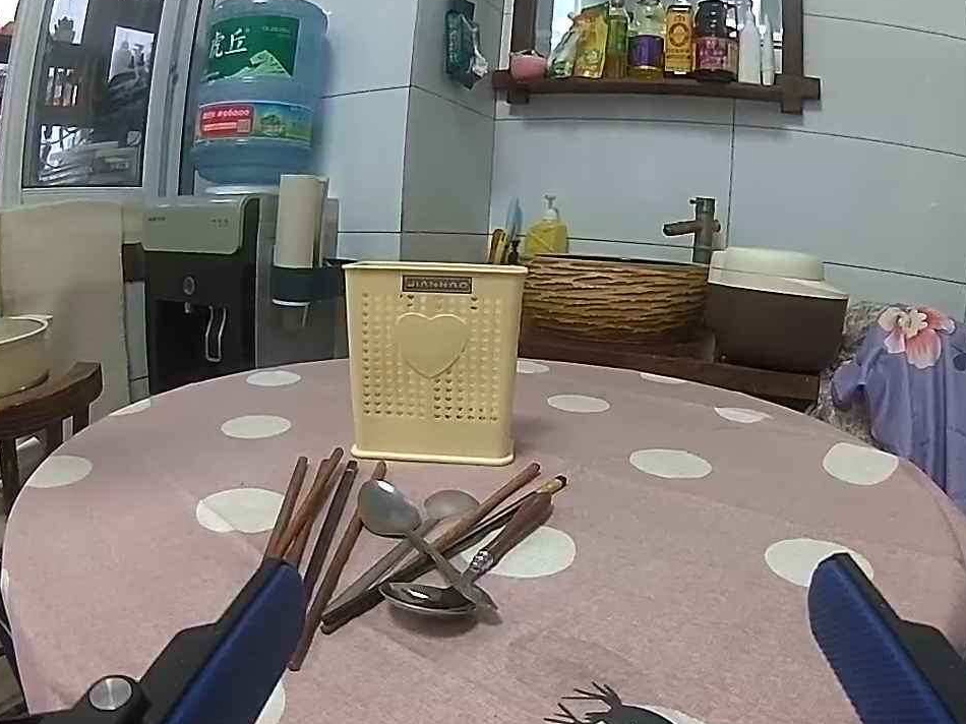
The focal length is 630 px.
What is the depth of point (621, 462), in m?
0.528
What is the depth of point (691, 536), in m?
0.394
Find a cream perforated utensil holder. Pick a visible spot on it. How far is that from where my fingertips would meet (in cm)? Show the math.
Where the fingertips would meet: pixel (559, 555), depth ≈ 12.9 cm
Cream perforated utensil holder: pixel (430, 327), depth ≈ 47.3 cm
Forward = object depth − fingertip depth = 47.3 − 12.9 = 34.4 cm
Right of the fingertips ≈ -9.6 cm
Down from the fingertips ≈ -7.9 cm
Distance = √(forward² + right² + down²) = √(34.4² + (-9.6)² + (-7.9)²) = 36.6 cm
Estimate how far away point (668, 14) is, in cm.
124.3
